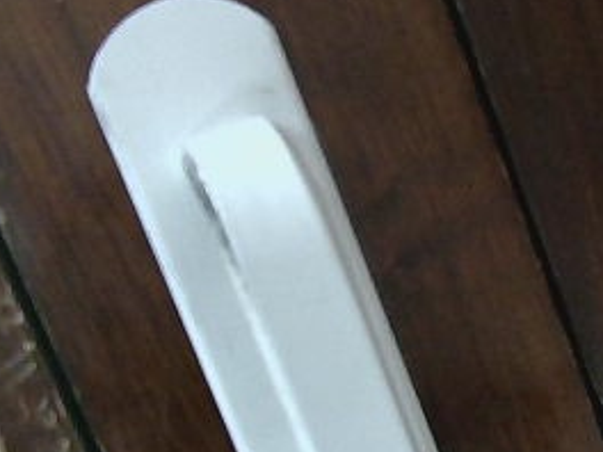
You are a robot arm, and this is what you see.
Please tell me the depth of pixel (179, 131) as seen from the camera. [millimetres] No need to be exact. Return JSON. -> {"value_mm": 167}
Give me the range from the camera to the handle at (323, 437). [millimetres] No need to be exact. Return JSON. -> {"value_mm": 141}
